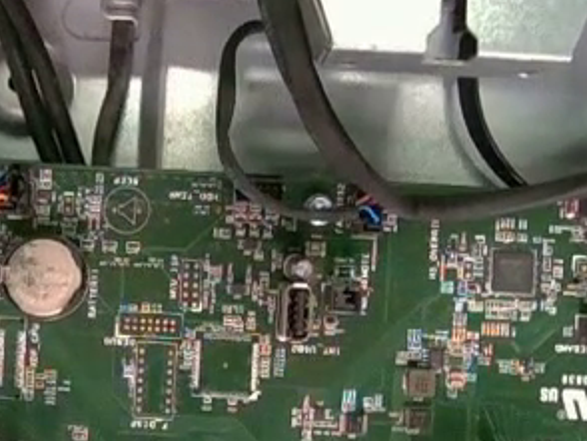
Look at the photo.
Point column 166, row 434 or point column 530, row 30: which one is nearer the camera?
point column 530, row 30
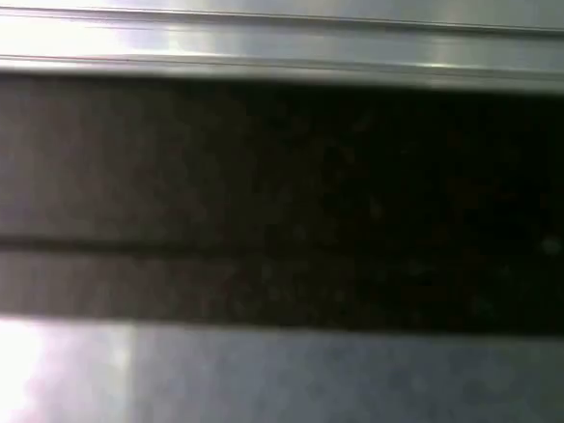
Point column 404, row 421 or point column 229, row 61: which one is nearer the camera?
point column 404, row 421
